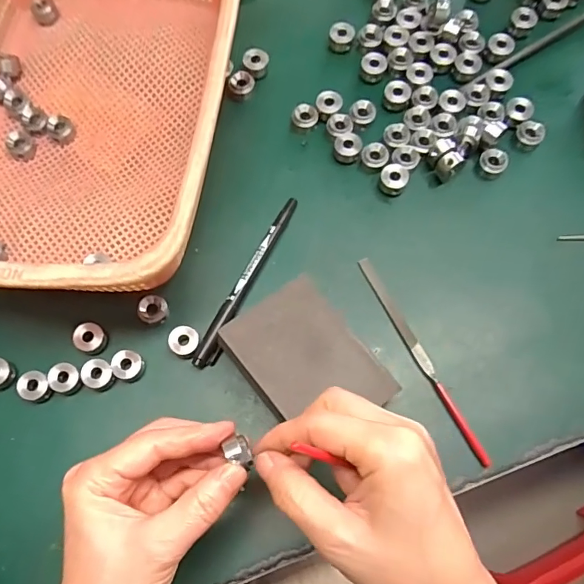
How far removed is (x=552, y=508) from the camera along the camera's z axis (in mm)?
1014

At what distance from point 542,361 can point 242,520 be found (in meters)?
0.223

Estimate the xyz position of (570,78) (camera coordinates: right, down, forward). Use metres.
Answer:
(0.211, -0.156, 0.402)

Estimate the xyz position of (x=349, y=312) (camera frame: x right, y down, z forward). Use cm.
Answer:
(3.9, 1.7, 32.6)

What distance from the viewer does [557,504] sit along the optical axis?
39.76 inches

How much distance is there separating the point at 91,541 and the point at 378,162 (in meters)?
0.308

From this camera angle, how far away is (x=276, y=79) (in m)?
0.409

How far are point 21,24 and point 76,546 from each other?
40.5cm

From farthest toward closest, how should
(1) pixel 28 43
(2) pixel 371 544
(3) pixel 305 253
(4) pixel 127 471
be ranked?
(1) pixel 28 43 → (3) pixel 305 253 → (4) pixel 127 471 → (2) pixel 371 544

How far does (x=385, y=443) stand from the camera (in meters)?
0.180

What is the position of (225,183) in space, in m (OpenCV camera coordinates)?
(-0.050, -0.077, 0.363)

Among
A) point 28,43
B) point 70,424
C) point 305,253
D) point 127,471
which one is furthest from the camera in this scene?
point 28,43

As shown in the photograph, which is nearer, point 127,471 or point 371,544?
point 371,544

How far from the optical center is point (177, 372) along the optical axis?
0.999 feet

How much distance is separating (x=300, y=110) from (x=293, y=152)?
3.0 cm

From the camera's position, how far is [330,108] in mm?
380

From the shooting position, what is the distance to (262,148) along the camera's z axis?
14.90 inches

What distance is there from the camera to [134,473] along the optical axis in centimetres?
19.8

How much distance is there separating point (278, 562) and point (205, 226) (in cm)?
23.4

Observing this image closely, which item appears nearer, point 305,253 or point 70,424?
point 70,424

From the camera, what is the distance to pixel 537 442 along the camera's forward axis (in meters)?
0.289

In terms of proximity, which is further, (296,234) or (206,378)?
(296,234)

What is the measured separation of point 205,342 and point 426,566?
7.46 inches
